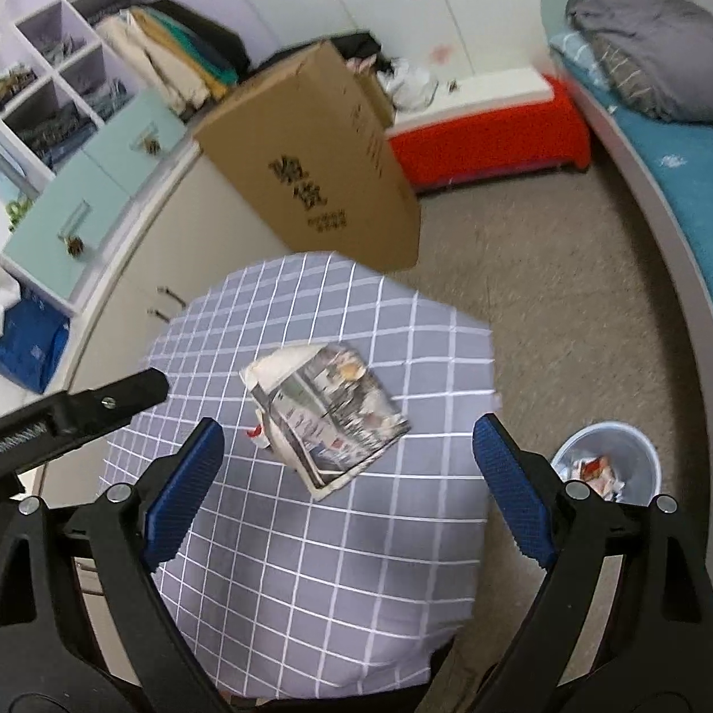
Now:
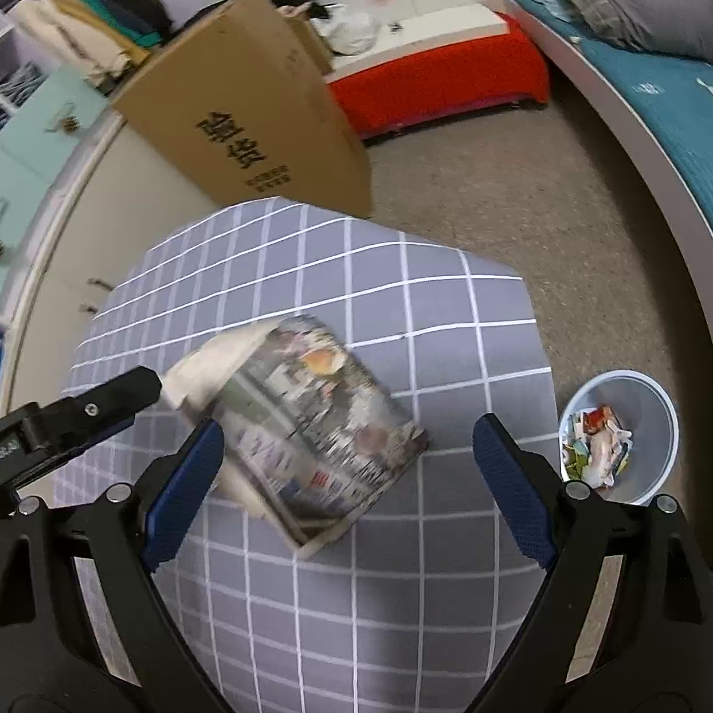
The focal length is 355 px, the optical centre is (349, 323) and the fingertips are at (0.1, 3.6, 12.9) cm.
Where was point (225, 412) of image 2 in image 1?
[283, 396]
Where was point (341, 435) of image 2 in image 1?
[355, 417]
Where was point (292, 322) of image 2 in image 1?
[335, 345]
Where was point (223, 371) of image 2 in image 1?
[285, 370]
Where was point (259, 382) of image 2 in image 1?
[310, 379]
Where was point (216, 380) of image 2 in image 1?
[280, 376]
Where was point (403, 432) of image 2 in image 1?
[393, 419]
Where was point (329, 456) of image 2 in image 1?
[346, 429]
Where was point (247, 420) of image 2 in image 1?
[296, 403]
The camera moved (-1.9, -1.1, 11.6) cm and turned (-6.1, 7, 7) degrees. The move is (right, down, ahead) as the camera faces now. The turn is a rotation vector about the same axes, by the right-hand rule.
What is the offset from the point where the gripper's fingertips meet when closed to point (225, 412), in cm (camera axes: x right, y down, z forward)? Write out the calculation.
Same point in image 1: (283, 396)
Lens distortion: too large to triangulate
Estimated depth: about 19.9 cm
Right of the camera: about -7.4 cm
Down from the camera: about 5.3 cm
From the fingertips = (right, down, depth) - fingertips = (-7.4, 5.3, 19.9) - (0.1, 3.6, 12.9) = (-7.5, 1.7, 7.0) cm
Between the fingers? no
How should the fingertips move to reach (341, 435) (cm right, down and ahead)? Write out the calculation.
Same point in image 1: (355, 417)
Lens distortion: small
Without the rotation = (355, 417) rotated by (6.1, -7, -7) degrees = (321, 379)
Shift in y = 379 - 435 = -56 px
Pixels from centre = 379 - 323 = 56 px
Depth = (focal length * move down - pixels from centre * move ahead) / shift = (355 * (-1.1) - 56 * 11.6) / (-56) = (-390.5 - 649.6) / (-56) = -1040.1 / (-56) = 18.6 cm
Right of the camera: about -0.4 cm
Down from the camera: about 6.1 cm
From the fingertips = (right, down, depth) - fingertips = (-0.4, 6.1, 18.6) - (0.1, 3.6, 12.9) = (-0.5, 2.5, 5.7) cm
Between the fingers? no
